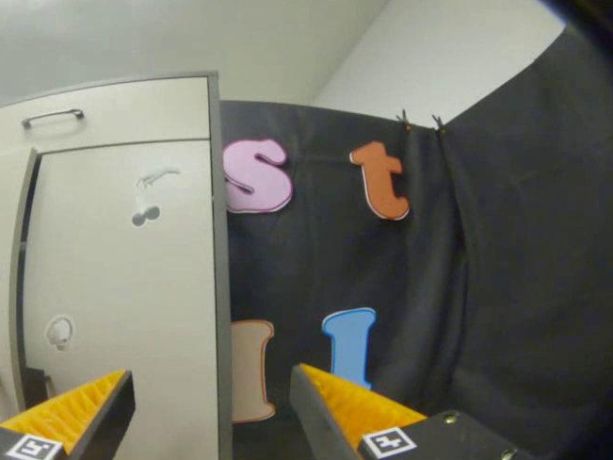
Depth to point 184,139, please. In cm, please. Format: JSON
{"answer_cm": 38.5}
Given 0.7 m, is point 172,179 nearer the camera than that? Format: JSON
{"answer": true}
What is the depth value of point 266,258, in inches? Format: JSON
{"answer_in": 28.4}
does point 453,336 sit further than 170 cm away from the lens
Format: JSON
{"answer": false}
